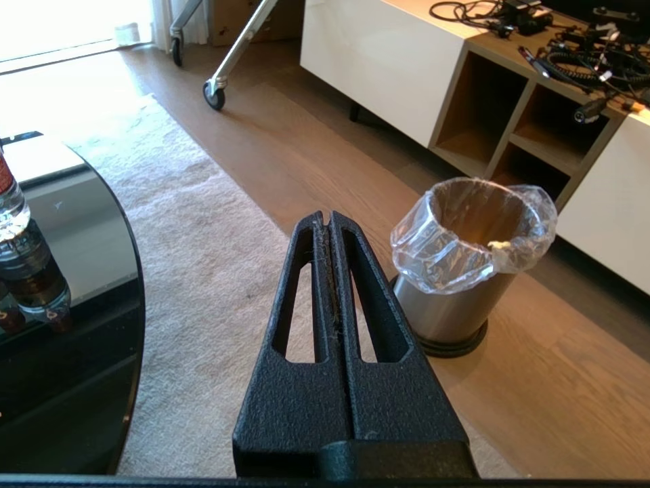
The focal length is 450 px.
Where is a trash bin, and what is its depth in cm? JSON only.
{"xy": [460, 255], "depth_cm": 69.2}
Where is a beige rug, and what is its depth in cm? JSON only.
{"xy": [210, 241], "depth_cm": 109.2}
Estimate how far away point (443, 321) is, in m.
0.861
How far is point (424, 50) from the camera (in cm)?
111.5
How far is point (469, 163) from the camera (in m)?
1.162
